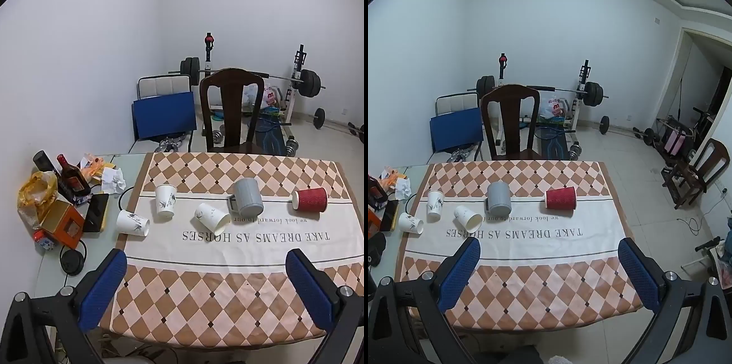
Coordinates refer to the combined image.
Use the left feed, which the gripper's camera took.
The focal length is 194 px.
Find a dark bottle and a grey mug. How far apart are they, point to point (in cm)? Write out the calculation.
Dark bottle: pixel (73, 181), depth ≈ 59.2 cm
Grey mug: pixel (247, 197), depth ≈ 55.2 cm
Difference across the image ≈ 61.3 cm
Depth difference = 59.2 − 55.2 = 4.0 cm
Total distance = √(difference across the image² + depth difference²) = √(61.3² + 4.0²) = 61.4 cm
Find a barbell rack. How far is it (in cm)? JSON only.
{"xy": [297, 80], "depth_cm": 167.6}
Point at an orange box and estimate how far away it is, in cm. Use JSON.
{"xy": [63, 223], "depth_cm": 46.4}
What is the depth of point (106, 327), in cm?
37.8
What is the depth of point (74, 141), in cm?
65.5
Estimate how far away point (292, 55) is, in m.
1.684
